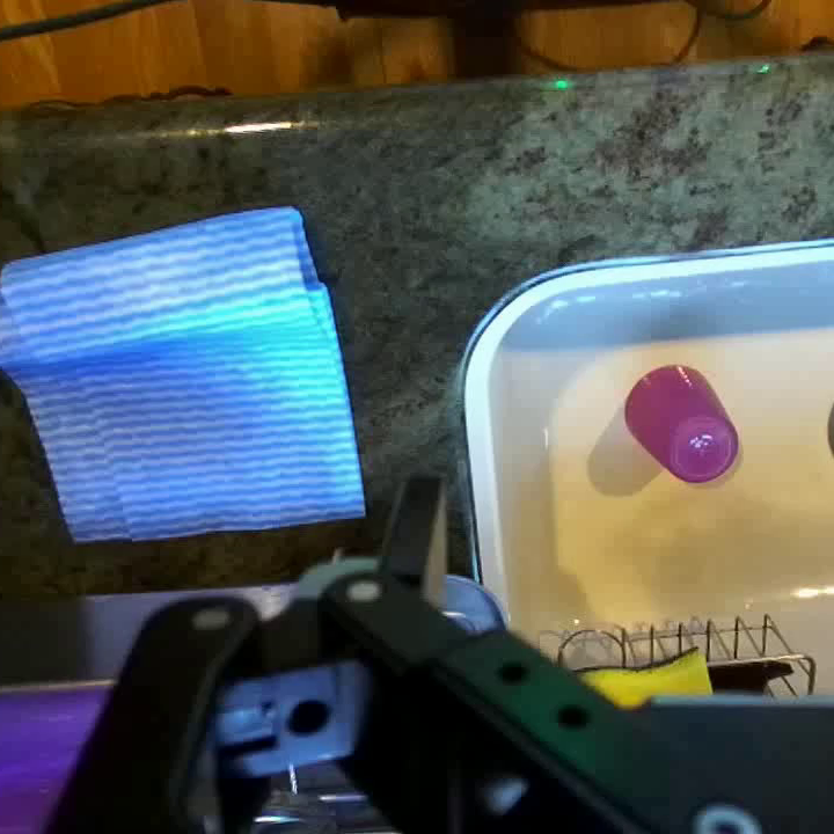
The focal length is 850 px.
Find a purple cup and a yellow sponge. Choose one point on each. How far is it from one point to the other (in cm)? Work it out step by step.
Purple cup: pixel (682, 423), depth ≈ 61.2 cm
Yellow sponge: pixel (648, 681), depth ≈ 59.8 cm
Difference in the image plane ≈ 18.4 cm
Depth difference = 61.2 - 59.8 = 1.4 cm
Distance = √(difference in the image plane² + depth difference²) = √(18.4² + 1.4²) = 18.5 cm
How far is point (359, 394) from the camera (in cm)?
44.6
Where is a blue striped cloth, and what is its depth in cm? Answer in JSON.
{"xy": [189, 383], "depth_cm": 42.6}
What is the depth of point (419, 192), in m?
0.408
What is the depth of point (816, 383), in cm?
70.0
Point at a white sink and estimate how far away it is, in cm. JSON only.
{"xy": [485, 440], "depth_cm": 46.4}
